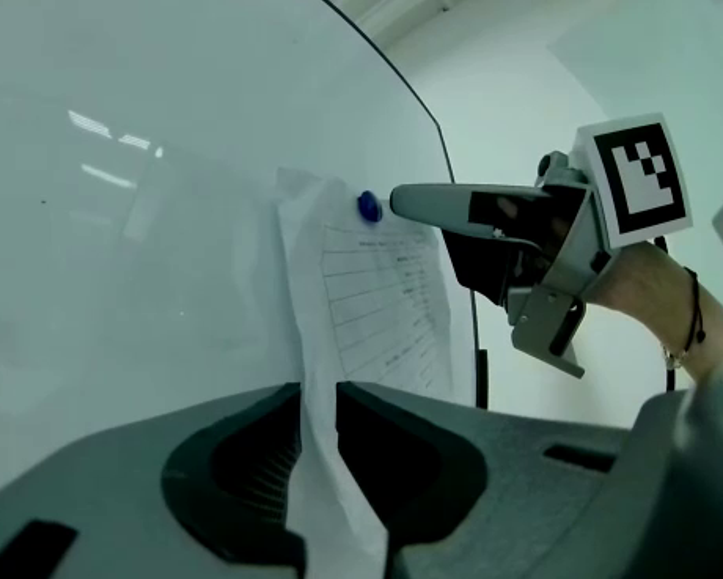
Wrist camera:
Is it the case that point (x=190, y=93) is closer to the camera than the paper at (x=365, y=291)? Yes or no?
yes
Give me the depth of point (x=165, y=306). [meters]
0.074 m
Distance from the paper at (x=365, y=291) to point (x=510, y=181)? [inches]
42.5 in
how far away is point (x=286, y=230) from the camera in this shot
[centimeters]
12.8 cm
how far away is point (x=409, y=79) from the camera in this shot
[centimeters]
131.0 cm
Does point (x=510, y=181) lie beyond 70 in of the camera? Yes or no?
no
